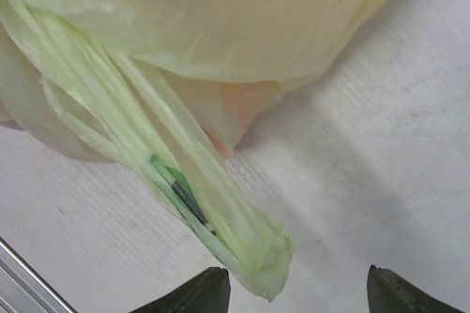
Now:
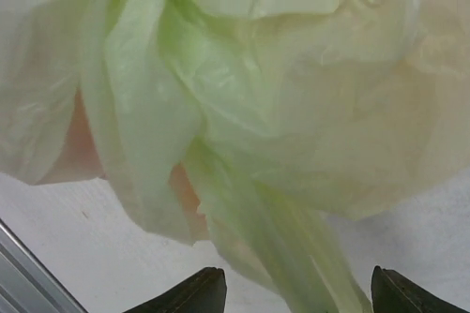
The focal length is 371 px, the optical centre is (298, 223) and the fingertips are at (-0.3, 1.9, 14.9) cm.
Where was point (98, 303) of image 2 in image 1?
[92, 309]
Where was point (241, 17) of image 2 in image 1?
out of view
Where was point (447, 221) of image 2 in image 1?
[395, 143]
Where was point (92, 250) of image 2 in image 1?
[73, 247]
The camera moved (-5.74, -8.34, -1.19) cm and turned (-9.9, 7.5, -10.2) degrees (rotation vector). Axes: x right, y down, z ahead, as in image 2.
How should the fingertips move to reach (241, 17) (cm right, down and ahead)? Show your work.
Match in image 1: out of view, so can't triangulate
Depth by eye ≈ 9.1 cm
Right of the camera = (x - centre x) * depth / focal length = (241 - 298) * 9.1 / 371 = -1.4 cm
Down from the camera = (y - centre y) * depth / focal length = (17 - 223) * 9.1 / 371 = -5.1 cm
From the fingertips = (right, down, depth) - fingertips = (-1.4, -5.1, 9.1) - (-0.3, 1.9, 14.9) = (-1.1, -7.0, -5.8) cm
Would closing now pinch that exact spot? no
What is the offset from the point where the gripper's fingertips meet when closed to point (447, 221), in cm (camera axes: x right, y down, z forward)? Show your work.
Match in image 1: (395, 143)
Lens distortion: small
Without the rotation = (395, 143) rotated by (9.9, -7.5, 10.2) degrees = (367, 91)
Parallax in y = 91 - 221 = -130 px
Pixels from centre = 91 - 223 = -132 px
Depth = (focal length * move down - pixels from centre * move ahead) / parallax = (371 * (-8.34) - (-132) * (-1.19)) / (-130) = (-3094.14 - 157.08) / (-130) = -3251.22 / (-130) = 25.0 cm
Right of the camera ≈ 10.2 cm
Down from the camera ≈ -0.1 cm
From the fingertips = (right, down, depth) - fingertips = (10.2, -0.1, 25.0) - (-0.3, 1.9, 14.9) = (10.5, -2.0, 10.1) cm
Would closing now pinch that exact spot? no
